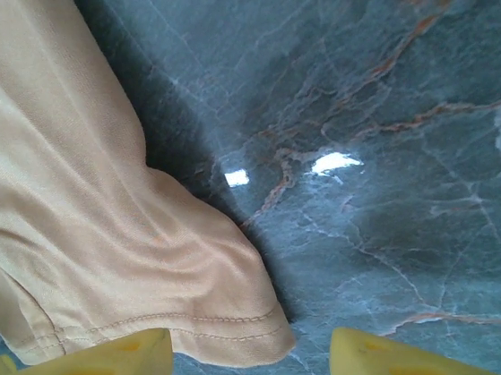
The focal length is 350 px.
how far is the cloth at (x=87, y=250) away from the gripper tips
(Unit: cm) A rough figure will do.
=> 8cm
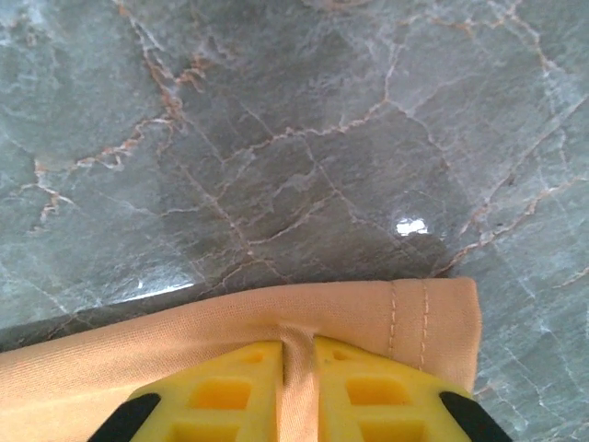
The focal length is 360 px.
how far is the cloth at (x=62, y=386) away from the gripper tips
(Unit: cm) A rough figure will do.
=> 6cm
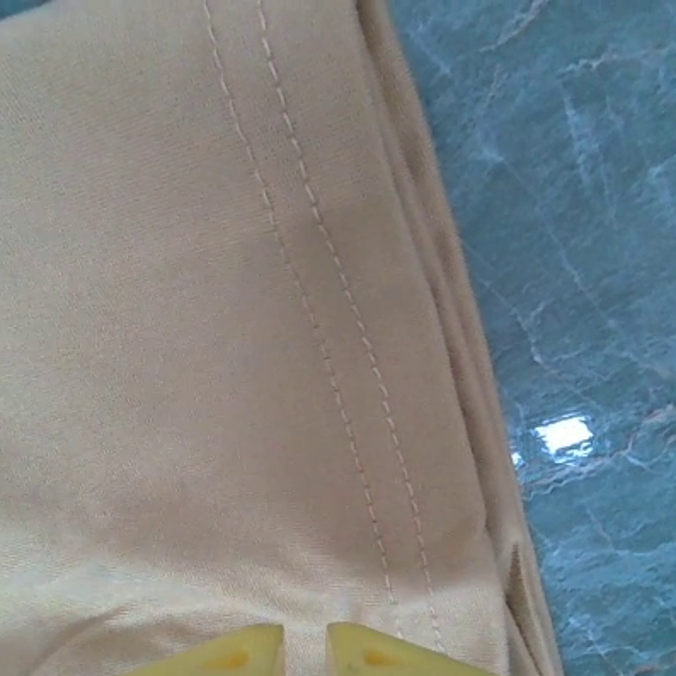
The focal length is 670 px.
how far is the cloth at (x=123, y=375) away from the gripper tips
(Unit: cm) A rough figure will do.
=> 5cm
